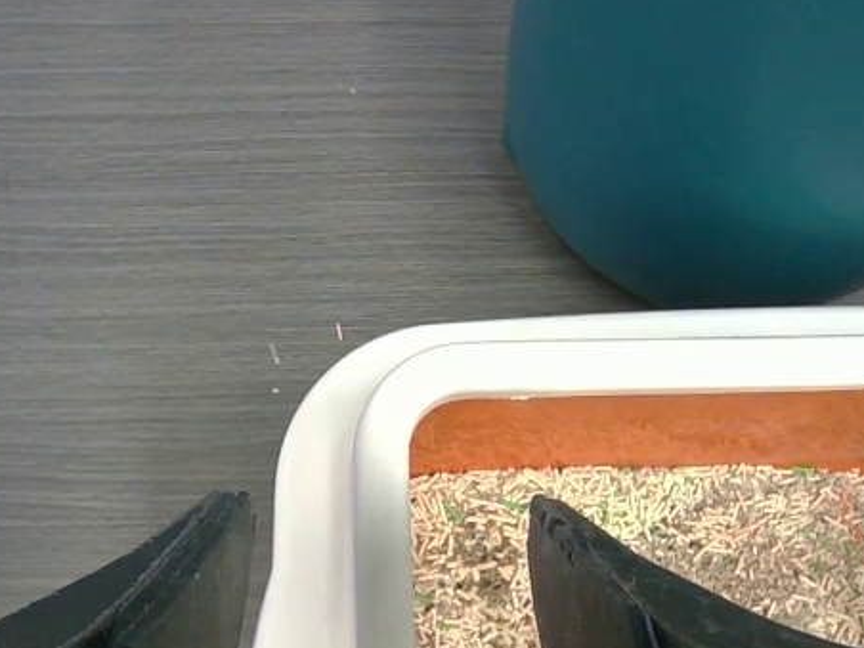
* **the litter box located at (834, 388) lateral offset from the gripper axis:** 110 mm to the right.
* **the litter box located at (834, 388) axial distance ahead of gripper:** 42 mm.
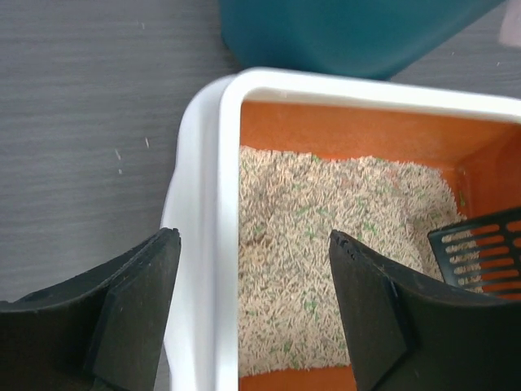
* **the teal bin located at (359, 38) lateral offset from the gripper axis:** 71 mm to the right.
* **the teal bin located at (359, 38) axial distance ahead of gripper:** 138 mm.
